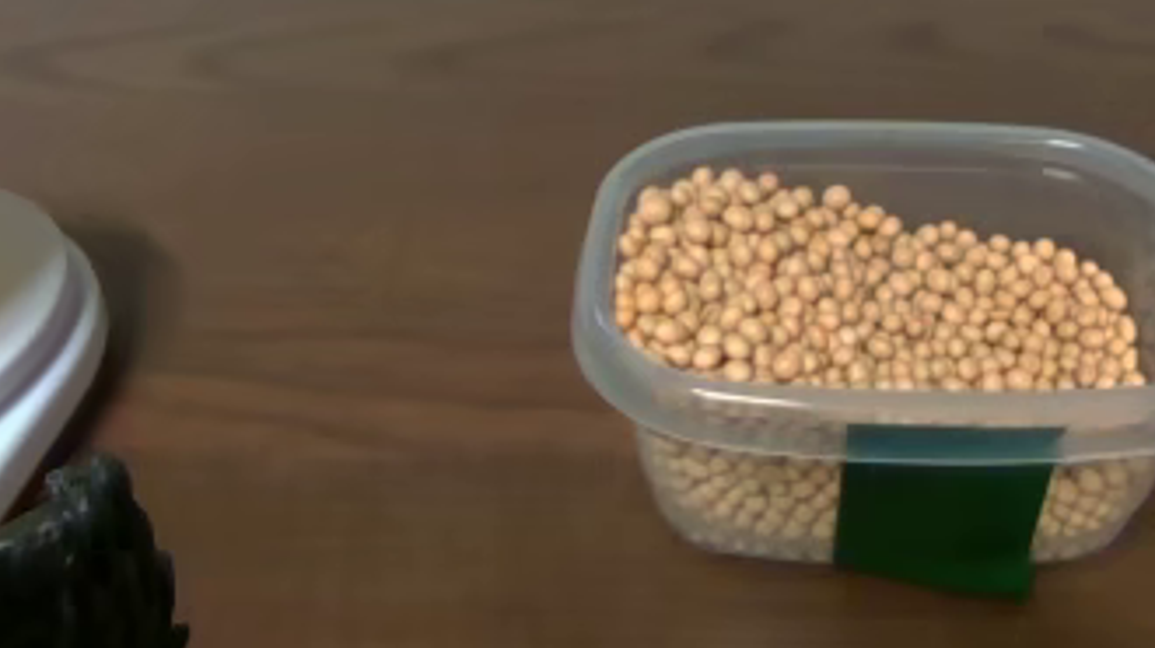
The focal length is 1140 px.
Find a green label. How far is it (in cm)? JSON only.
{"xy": [936, 520], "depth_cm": 26.6}
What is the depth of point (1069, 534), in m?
0.277
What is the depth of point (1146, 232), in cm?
30.4
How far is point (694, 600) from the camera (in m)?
0.282
